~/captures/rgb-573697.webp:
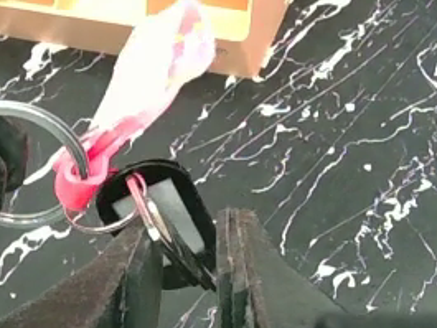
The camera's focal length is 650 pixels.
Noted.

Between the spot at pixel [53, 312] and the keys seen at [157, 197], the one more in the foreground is the spot at pixel [53, 312].
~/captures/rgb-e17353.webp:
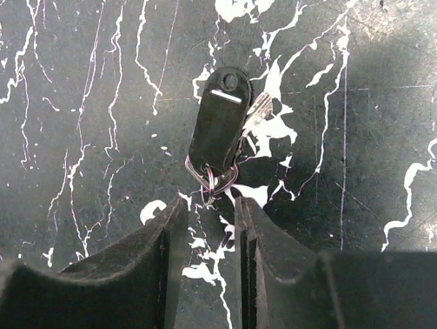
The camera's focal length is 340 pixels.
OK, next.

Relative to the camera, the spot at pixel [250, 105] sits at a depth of 14.3 cm.
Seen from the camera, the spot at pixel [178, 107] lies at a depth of 15.9 cm.
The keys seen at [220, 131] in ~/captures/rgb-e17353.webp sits 14.8 cm from the camera.
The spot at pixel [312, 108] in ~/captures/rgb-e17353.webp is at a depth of 13.3 cm.
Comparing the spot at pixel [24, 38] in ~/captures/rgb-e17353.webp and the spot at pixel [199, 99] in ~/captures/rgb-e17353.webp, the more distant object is the spot at pixel [24, 38] in ~/captures/rgb-e17353.webp.
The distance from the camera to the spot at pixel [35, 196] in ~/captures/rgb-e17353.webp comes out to 21.9 cm.
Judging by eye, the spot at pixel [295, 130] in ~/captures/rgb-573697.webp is 43.7 cm from the camera.
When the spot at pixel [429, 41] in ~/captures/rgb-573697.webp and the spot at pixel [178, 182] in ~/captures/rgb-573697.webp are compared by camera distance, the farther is the spot at pixel [429, 41] in ~/captures/rgb-573697.webp.
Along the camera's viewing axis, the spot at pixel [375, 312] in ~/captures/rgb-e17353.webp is 3.0 cm out.
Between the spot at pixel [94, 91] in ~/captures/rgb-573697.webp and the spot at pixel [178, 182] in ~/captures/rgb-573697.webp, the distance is 36.8 cm.
